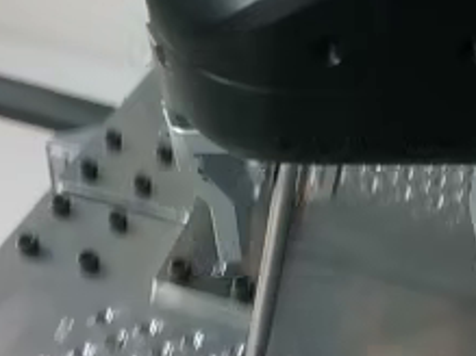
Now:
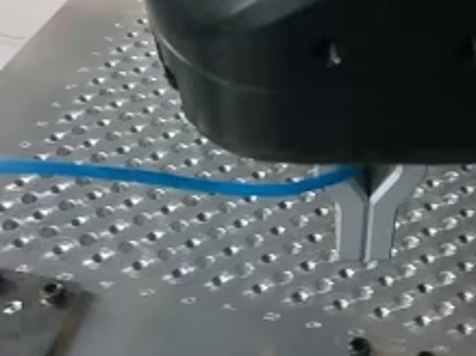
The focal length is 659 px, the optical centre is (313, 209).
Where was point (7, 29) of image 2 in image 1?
[67, 38]
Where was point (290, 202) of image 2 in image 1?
hidden
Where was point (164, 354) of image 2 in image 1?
[374, 237]
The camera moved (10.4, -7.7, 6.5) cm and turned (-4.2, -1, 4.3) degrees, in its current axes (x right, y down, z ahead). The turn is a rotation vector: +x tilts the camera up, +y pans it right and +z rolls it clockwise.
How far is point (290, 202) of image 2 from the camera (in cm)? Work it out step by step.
Match in image 1: hidden, so can't triangulate
Depth ≈ 36.5 cm
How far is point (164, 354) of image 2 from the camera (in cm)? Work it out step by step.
Match in image 1: (374, 237)
Lens distortion: small
Corrected for the turn = (374, 237) rotated by (4.2, 1, -4.3) degrees = (386, 184)
Shift in x = 386 - 164 = 222 px
Pixels from centre = 386 - 313 = 73 px
Depth = (focal length × move right - pixels from centre × move ahead) / shift = (659 × 10.4 - 73 × 6.5) / 222 = (6853.6 - 474.5) / 222 = 6379.1 / 222 = 28.7 cm
